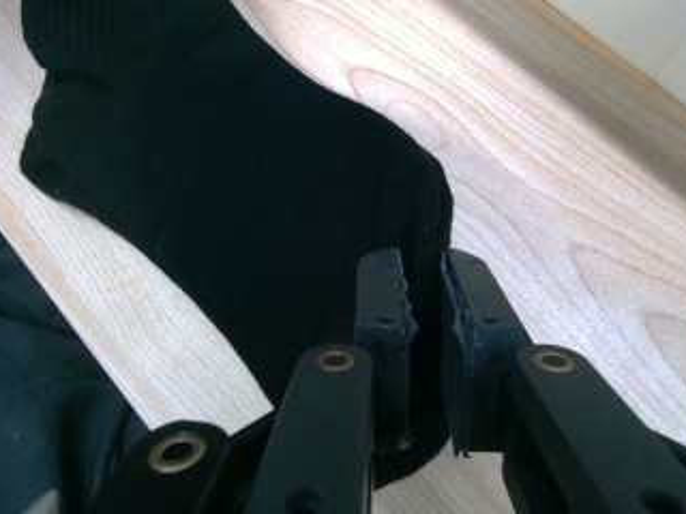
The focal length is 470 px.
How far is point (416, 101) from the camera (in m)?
0.161
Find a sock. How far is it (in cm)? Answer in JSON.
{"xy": [254, 178], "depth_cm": 15.1}
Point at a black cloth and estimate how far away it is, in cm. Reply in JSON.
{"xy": [33, 425], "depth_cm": 21.2}
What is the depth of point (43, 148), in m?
0.165
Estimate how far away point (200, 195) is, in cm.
15.1
